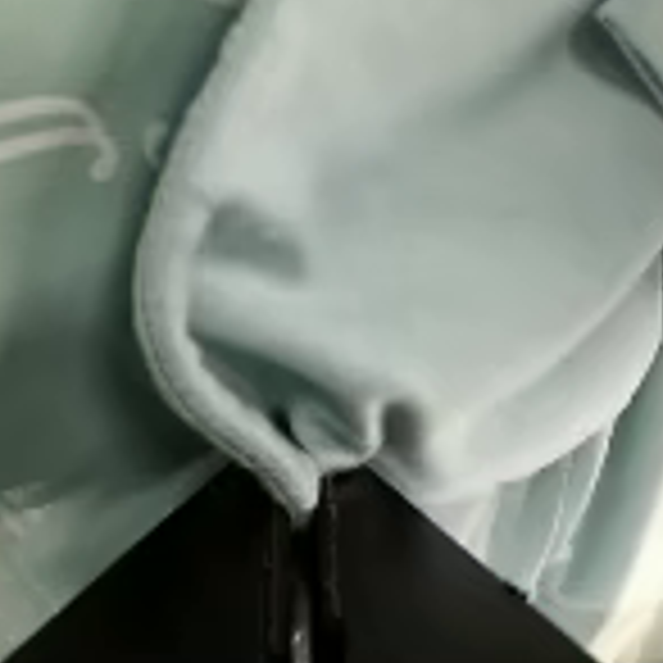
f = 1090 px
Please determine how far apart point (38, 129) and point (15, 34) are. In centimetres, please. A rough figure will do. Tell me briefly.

Roughly 1 cm in a straight line.

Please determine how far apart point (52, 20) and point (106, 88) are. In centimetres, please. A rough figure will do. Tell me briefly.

Roughly 1 cm in a straight line.

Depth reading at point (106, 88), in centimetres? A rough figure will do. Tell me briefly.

Around 11 cm.

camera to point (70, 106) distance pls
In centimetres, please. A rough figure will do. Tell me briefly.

Roughly 11 cm.

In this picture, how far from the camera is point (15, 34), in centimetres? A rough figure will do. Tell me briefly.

Its depth is about 10 cm.

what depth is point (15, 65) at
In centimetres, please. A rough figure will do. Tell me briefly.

Around 11 cm.

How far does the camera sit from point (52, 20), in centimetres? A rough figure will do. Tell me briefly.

About 11 cm.

